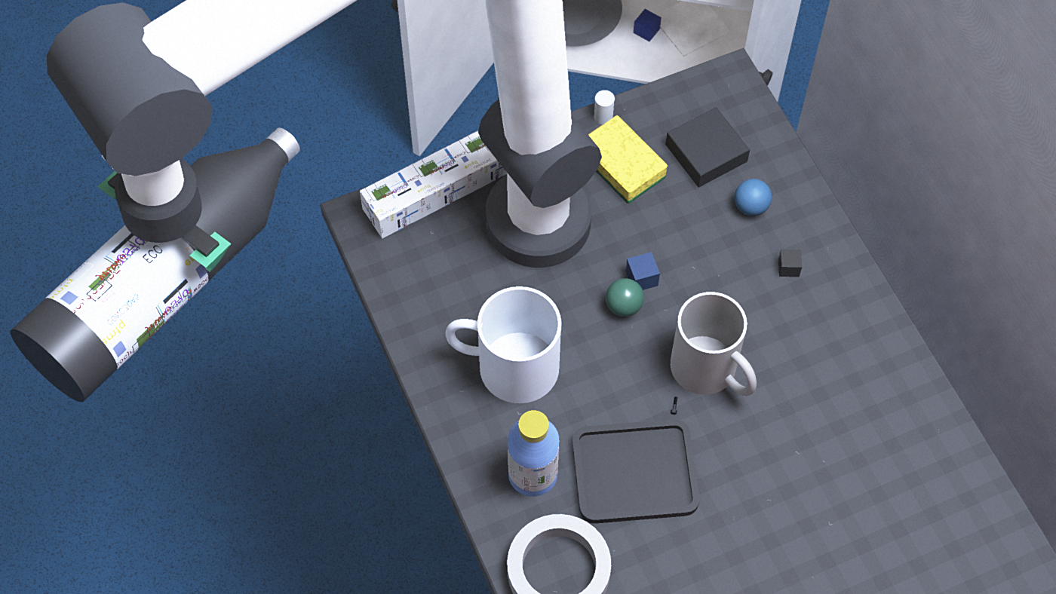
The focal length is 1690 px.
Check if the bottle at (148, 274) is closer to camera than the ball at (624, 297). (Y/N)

Y

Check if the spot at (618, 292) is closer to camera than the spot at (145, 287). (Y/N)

N

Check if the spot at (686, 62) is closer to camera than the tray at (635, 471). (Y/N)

N

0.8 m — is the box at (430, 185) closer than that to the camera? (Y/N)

N

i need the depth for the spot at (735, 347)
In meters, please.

1.77 m

